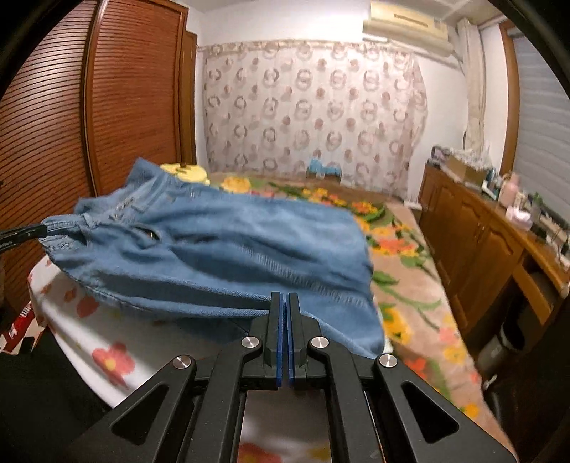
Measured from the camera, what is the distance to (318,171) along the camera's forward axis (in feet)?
5.775

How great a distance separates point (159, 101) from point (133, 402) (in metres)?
1.340

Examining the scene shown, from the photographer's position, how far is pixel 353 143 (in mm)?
1653

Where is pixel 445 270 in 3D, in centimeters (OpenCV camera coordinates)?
(105.7, 14.8, 111.9)

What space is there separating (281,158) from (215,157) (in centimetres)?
67.3

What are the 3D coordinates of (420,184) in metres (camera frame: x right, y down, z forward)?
(1.252, -0.560, 1.622)

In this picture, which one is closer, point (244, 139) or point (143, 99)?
point (143, 99)

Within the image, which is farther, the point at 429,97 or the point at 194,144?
the point at 194,144

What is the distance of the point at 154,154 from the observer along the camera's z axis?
99.6 cm

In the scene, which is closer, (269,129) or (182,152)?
(182,152)

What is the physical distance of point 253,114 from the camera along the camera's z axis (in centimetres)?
170.9

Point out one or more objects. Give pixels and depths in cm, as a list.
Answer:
- bed [410,285]: 68.2 cm

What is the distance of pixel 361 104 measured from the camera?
1.447 metres

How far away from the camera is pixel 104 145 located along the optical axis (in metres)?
0.657

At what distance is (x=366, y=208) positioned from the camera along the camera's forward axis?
1.178 metres

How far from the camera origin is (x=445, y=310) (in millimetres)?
565

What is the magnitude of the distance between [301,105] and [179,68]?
1.049 meters

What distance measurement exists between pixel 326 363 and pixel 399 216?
128.9 cm
